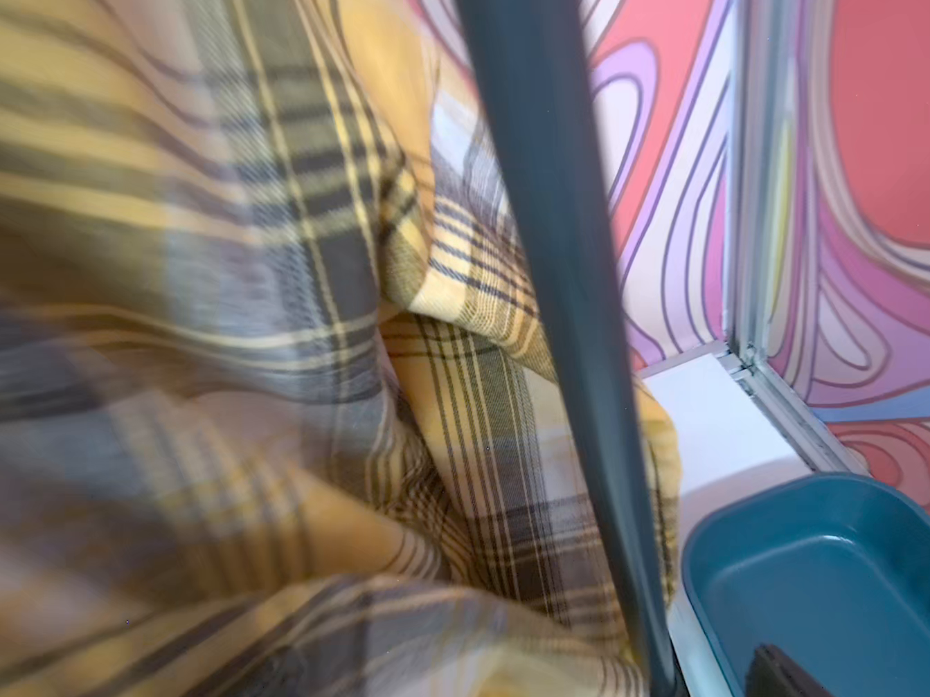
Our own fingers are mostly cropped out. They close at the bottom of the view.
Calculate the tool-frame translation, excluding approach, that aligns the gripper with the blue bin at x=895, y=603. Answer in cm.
right by 26 cm, then down by 18 cm
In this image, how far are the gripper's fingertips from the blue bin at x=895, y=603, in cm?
37 cm
